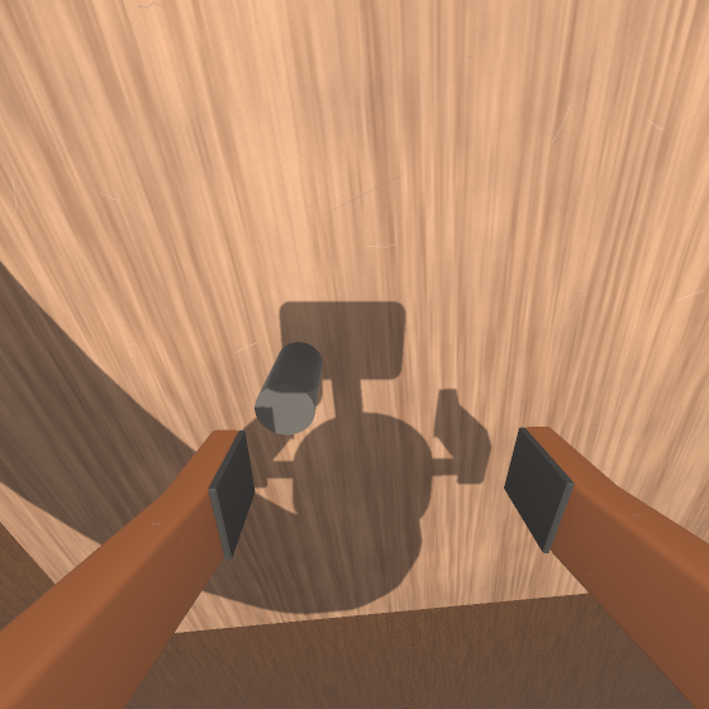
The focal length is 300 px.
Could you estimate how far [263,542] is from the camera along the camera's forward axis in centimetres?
22.0

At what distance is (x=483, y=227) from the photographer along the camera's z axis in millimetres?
136

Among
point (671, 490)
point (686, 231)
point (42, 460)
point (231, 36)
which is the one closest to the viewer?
point (231, 36)

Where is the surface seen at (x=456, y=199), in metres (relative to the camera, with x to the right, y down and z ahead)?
(0.044, -0.067, 0.131)

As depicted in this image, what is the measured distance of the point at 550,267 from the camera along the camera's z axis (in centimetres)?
14.4

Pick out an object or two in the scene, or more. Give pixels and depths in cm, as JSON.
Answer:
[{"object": "cylinder", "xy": [290, 390], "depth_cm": 11.8}]

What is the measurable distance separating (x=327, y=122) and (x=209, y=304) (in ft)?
0.309

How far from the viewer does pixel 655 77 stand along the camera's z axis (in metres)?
0.116

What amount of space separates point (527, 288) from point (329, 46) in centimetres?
12.8

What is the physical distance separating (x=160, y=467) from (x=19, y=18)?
0.205m

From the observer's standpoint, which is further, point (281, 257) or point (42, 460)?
point (42, 460)

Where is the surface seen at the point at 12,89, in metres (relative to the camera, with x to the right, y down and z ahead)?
(-0.127, -0.098, 0.112)

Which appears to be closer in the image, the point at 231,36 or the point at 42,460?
the point at 231,36

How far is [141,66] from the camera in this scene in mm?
111

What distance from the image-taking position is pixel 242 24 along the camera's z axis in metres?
0.107

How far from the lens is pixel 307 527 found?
0.215 m

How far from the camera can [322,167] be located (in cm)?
12.5

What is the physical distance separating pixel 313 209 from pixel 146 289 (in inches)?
3.46
